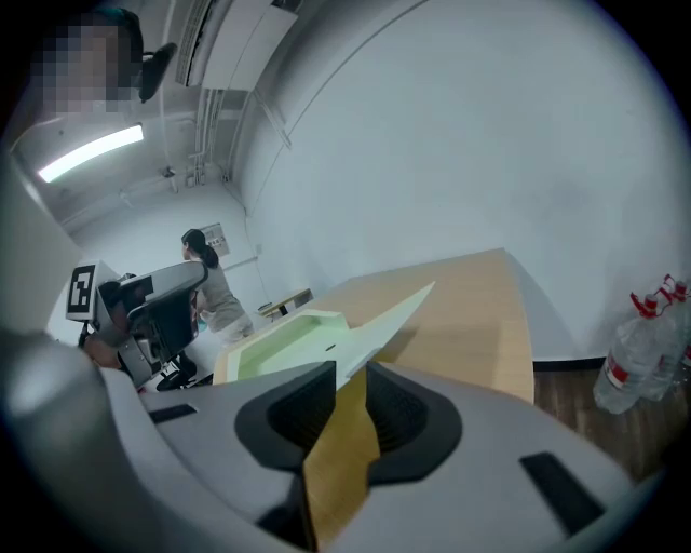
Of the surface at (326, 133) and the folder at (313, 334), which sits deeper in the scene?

surface at (326, 133)

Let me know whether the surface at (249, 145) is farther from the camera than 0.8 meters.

Yes.

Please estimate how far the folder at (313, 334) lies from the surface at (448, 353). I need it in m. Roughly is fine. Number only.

0.40

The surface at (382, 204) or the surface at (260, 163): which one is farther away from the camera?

surface at (260, 163)

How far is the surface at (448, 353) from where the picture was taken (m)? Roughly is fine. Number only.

0.25

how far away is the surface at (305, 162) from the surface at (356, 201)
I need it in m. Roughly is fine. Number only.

0.64

